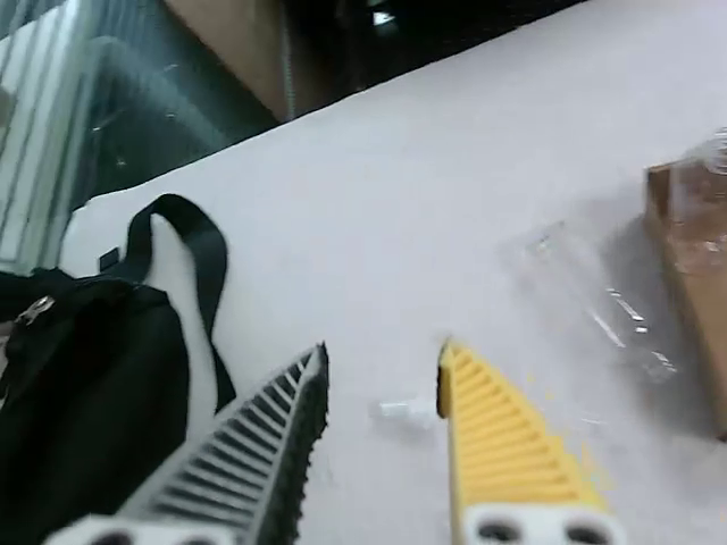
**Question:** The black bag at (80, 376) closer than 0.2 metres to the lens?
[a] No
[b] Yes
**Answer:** a

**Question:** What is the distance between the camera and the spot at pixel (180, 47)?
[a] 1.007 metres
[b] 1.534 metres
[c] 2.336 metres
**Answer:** a

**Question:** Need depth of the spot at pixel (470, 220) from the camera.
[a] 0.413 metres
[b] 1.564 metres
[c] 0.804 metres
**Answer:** a

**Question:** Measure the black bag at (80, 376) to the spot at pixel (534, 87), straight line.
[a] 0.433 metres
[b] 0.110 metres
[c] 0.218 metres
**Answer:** a

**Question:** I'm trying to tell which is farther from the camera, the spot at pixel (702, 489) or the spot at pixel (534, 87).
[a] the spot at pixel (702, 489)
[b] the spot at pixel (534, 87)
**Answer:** b

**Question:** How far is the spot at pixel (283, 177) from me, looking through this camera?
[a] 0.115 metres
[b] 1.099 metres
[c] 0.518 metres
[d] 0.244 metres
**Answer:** c

